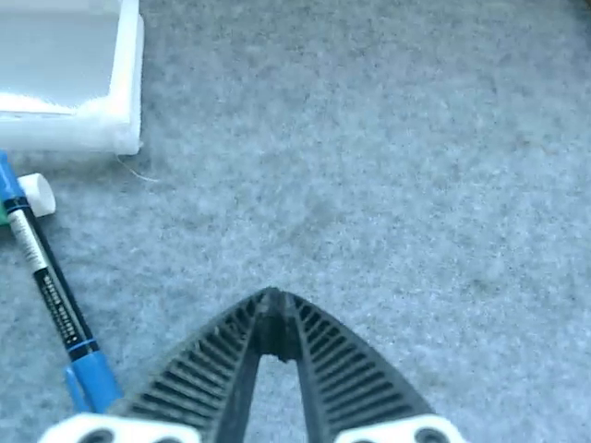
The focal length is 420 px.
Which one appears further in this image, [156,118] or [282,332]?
[156,118]

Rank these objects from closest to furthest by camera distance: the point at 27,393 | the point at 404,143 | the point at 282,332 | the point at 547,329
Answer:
1. the point at 282,332
2. the point at 27,393
3. the point at 547,329
4. the point at 404,143

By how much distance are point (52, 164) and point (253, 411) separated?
0.156 meters

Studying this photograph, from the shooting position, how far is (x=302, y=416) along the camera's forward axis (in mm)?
174

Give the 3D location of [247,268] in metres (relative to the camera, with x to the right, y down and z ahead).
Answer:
(-0.028, 0.022, 0.199)

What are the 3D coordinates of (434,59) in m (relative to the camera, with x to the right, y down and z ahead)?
(0.084, -0.107, 0.276)

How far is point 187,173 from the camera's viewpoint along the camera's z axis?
0.714 ft

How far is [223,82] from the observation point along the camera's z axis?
247mm

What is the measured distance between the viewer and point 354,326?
19.3 centimetres

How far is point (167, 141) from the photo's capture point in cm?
22.4

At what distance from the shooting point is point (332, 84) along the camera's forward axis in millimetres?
256

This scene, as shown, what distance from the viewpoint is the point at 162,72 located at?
0.803ft

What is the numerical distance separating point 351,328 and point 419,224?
2.65 inches

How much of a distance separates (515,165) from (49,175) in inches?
9.96

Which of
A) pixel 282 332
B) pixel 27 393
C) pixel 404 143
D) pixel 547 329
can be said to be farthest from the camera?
pixel 404 143

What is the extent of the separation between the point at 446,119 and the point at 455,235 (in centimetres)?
7.8

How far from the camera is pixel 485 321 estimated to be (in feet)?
0.660

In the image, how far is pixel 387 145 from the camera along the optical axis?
0.241 metres

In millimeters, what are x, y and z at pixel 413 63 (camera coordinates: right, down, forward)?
(69, -103, 273)

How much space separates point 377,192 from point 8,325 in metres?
0.182

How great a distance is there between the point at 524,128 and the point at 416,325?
0.485 feet

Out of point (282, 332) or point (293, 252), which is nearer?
point (282, 332)

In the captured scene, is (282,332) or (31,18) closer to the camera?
(282,332)
